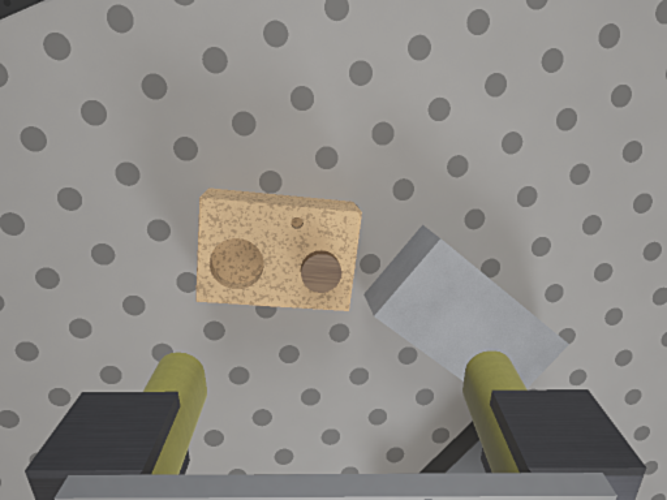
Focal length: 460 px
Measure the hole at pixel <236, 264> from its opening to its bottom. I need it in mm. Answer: Around 9mm.
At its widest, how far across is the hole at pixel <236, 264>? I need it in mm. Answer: Around 28mm.
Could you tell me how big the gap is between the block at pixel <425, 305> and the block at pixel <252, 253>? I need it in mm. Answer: Around 14mm.
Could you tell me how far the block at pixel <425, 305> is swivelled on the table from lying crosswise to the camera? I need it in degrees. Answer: Around 39°.
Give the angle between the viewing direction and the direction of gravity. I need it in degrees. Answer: Around 17°.
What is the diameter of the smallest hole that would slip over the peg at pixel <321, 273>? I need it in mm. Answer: Around 22mm.
